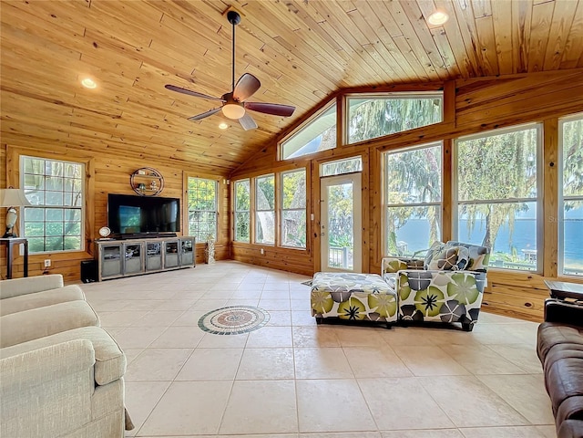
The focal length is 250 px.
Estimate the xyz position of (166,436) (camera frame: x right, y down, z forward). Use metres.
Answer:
(-0.67, 1.17, 1.35)

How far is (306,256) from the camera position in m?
5.20

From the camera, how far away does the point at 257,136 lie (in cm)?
566

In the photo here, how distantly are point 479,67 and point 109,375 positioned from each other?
14.8 ft

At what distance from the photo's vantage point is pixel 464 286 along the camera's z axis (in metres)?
2.54

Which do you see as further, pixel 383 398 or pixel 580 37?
pixel 580 37

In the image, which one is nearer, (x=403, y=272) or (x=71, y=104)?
(x=403, y=272)

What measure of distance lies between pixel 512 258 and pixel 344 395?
2896mm

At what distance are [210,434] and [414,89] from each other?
465cm

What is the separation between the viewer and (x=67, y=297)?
198 cm

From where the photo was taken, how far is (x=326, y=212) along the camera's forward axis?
16.2 ft

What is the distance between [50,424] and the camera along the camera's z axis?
40.0 inches

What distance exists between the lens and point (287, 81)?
4023mm

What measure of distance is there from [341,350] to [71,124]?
533 cm

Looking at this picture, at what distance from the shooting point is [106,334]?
4.54ft

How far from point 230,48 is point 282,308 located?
3389 mm

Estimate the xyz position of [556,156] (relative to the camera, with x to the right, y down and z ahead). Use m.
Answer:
(2.98, -0.70, 2.82)

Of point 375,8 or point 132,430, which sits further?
point 375,8

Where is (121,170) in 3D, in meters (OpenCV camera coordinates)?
(-3.57, -1.02, 5.27)

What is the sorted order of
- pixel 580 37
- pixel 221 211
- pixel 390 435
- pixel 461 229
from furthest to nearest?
pixel 221 211 → pixel 461 229 → pixel 580 37 → pixel 390 435

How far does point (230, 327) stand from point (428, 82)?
4288 millimetres

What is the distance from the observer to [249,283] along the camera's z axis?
443 centimetres

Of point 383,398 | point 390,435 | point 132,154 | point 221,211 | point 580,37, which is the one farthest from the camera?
point 221,211
